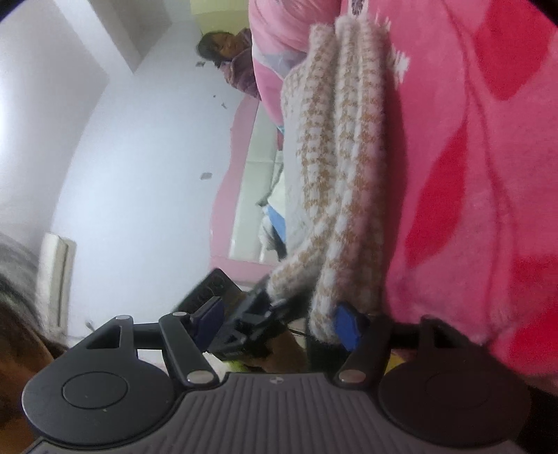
Query: Depth estimate for pixel column 428, row 85, please.
1: 0.07 meters
2: 0.11 meters
Result: 2
Query: Pixel column 133, row 148 closer than pixel column 364, row 133?
1: Yes
2: No
Result: 2
Query: Any idea how far pixel column 255, row 141 is from pixel column 132, row 295?
1: 2.15 meters
2: 1.34 meters
Result: 2
Query: How far is it from pixel column 179, row 28 over to pixel column 108, row 65?
1: 0.51 meters
2: 0.89 meters
Result: 2
Query: For my depth test, please say which of pixel column 255, row 141 and pixel column 179, row 28 is the farther object.
1: pixel column 179, row 28
2: pixel column 255, row 141
Result: 1
Query: In this photo, does pixel column 108, row 65 lie less than 1 meter from the point the shot was taken from?
1: Yes
2: No
Result: 2
